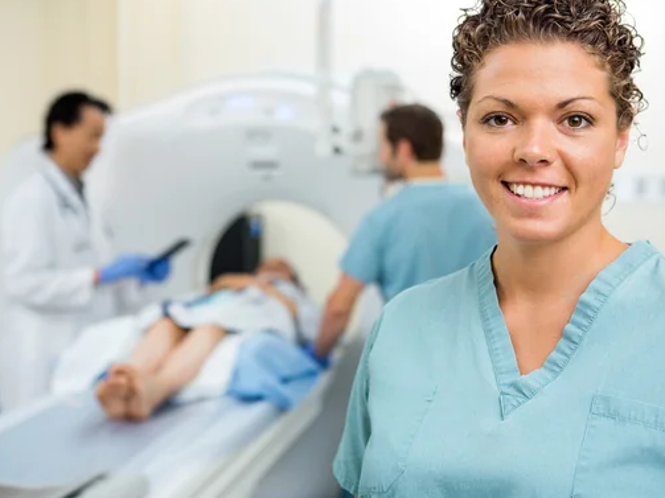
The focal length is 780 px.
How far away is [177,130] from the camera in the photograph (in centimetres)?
225

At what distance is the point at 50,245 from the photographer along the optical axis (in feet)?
7.19

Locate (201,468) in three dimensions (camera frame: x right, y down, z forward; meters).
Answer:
(-0.23, 0.39, 1.37)

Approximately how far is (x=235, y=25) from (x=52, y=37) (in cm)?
65

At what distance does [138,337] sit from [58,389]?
0.22 metres

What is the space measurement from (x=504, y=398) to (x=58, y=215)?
5.74 ft

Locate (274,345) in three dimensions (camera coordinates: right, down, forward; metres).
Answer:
(-0.14, 0.24, 1.93)

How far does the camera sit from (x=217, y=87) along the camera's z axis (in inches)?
88.8

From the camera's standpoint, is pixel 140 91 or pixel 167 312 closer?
pixel 167 312

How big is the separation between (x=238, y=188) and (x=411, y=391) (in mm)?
1556

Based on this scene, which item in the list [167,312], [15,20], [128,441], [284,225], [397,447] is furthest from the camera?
[284,225]

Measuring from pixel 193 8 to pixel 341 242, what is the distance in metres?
1.36

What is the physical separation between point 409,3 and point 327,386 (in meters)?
1.01

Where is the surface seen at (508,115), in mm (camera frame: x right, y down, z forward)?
(165, -126, 725)

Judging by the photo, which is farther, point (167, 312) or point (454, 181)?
point (167, 312)

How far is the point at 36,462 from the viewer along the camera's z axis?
1.42 meters

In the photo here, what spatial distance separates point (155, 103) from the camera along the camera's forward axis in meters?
2.28

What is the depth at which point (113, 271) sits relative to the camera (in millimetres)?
2187

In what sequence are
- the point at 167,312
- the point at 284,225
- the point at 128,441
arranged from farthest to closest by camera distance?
the point at 284,225 → the point at 167,312 → the point at 128,441

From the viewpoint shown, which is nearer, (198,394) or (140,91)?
(198,394)

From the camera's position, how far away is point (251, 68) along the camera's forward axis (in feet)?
7.84

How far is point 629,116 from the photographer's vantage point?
74cm

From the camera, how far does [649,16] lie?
118 cm
